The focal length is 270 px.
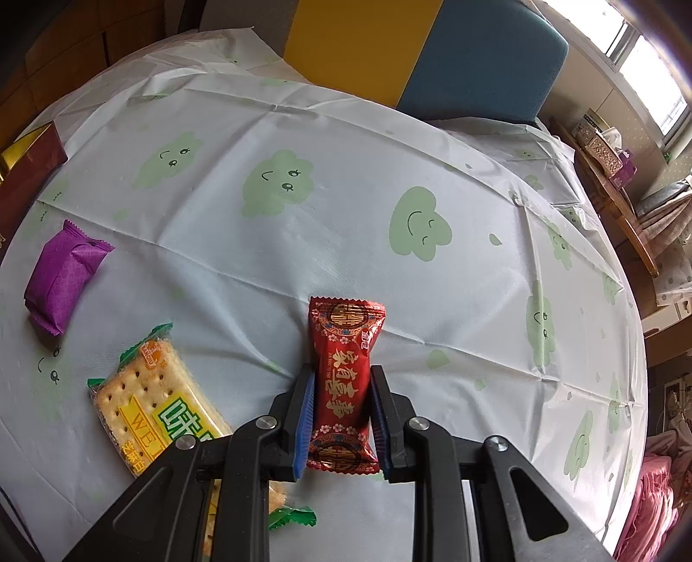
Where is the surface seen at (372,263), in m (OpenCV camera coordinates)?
(0.018, -0.022, 0.148)

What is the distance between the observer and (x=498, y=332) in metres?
0.149

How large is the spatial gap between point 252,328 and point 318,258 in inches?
2.03

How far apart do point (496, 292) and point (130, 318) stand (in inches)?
8.80

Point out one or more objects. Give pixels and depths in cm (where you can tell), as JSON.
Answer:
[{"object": "red candy packet", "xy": [344, 381], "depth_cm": 10.6}, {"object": "purple packet", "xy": [63, 277]}, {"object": "cracker pack", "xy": [160, 407], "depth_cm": 8.2}]

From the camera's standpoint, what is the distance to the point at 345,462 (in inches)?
3.77

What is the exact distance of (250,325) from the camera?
121 millimetres

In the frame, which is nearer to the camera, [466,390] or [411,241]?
[466,390]

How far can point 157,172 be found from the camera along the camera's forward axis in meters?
0.141

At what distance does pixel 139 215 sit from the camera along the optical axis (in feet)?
0.414

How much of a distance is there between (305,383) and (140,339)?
0.282ft

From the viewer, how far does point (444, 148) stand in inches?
8.49

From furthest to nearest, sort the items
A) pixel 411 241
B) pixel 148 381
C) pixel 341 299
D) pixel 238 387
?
pixel 411 241 → pixel 341 299 → pixel 238 387 → pixel 148 381

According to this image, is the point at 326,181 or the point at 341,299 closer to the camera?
the point at 341,299

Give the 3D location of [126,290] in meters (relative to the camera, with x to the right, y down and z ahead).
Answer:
(-0.115, -0.006, 0.109)

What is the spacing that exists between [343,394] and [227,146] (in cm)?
18.5

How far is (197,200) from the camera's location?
5.47 inches

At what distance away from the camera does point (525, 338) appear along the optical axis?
153 millimetres
